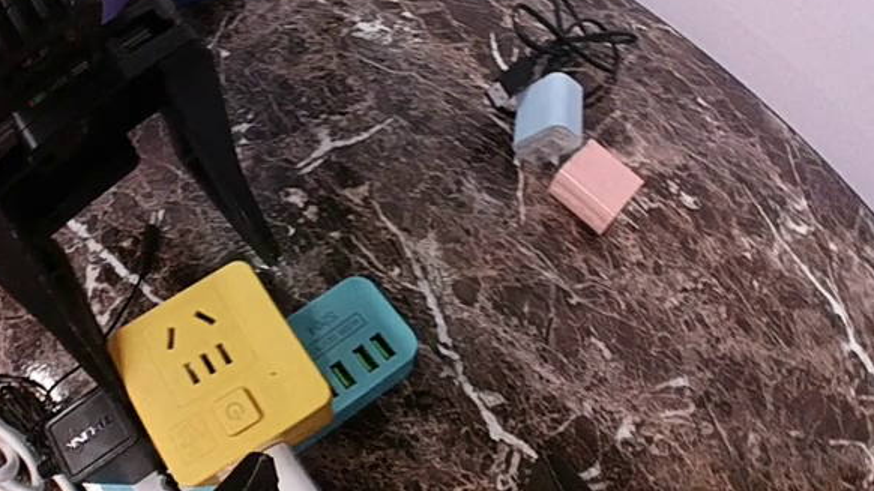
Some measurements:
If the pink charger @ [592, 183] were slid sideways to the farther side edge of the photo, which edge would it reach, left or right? Left.
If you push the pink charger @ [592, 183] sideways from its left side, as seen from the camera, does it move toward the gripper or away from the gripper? Away from the gripper.
